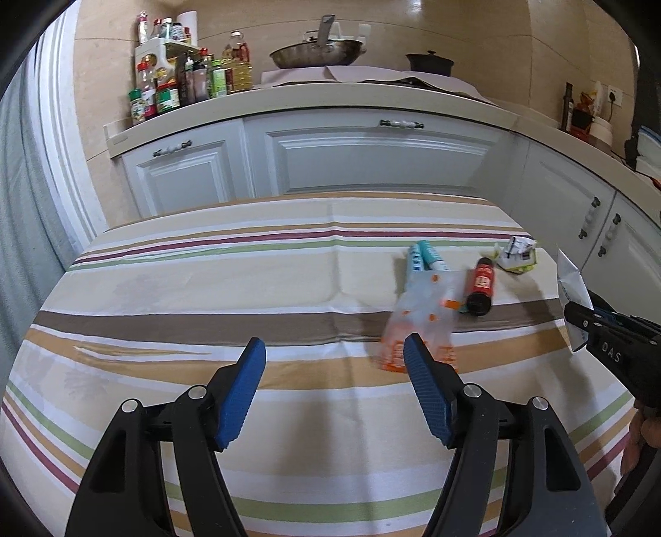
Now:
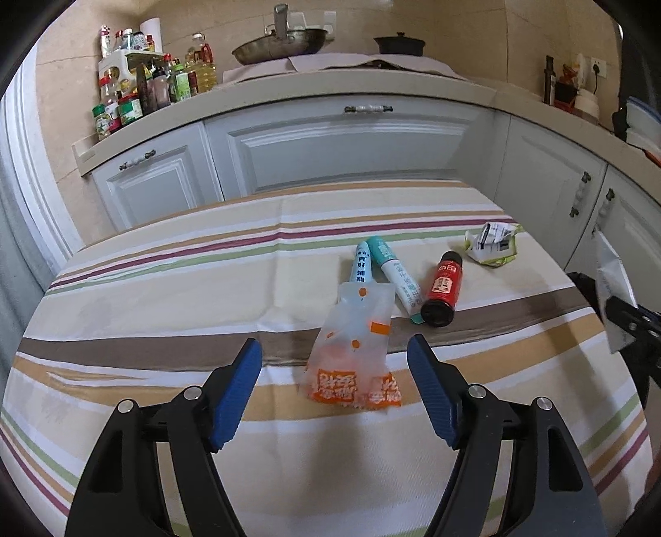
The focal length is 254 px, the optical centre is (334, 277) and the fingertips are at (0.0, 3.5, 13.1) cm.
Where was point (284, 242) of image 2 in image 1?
[340, 238]
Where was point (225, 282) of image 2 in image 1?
[288, 268]
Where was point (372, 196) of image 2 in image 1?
[413, 206]
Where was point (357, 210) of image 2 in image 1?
[401, 217]
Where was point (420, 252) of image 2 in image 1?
[459, 257]
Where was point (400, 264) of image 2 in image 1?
[445, 265]
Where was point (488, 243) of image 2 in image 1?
[513, 253]
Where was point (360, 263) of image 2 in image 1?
[415, 260]
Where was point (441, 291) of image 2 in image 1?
[482, 286]
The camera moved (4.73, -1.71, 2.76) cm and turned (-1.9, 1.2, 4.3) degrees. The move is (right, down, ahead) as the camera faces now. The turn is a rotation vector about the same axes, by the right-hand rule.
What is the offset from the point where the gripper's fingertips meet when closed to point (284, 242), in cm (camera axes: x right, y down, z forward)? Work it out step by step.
In image 1: (340, 238)
Lens distortion: small
With the camera's turn undone = (340, 238) rotated by (1.9, -1.2, -4.3) degrees = (331, 229)
Parallax in x = 331 - 284 = 47 px
Pixels from centre = 331 - 334 = -3 px
Depth = (focal length * move right - pixels from centre * move ahead) / parallax = (254 * 4.73 - (-3) * 2.76) / 47 = (1201.42 - (-8.28)) / 47 = 1209.7 / 47 = 25.7 cm
Right of the camera ~ -5.2 cm
Down from the camera ~ -3.6 cm
From the fingertips = (right, down, depth) - fingertips = (-5.2, -3.6, 25.7) - (0.0, 3.5, 13.1) = (-5.2, -7.1, 12.6) cm
Would the fingertips close on that exact spot? no
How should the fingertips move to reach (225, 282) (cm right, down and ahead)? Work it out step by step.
In image 1: (288, 268)
Lens distortion: too large to triangulate
Depth by eye ~ 21.1 cm
Right of the camera ~ -9.6 cm
Down from the camera ~ 0.5 cm
From the fingertips = (right, down, depth) - fingertips = (-9.6, 0.5, 21.1) - (0.0, 3.5, 13.1) = (-9.6, -3.0, 8.0) cm
Would the fingertips close on that exact spot? no
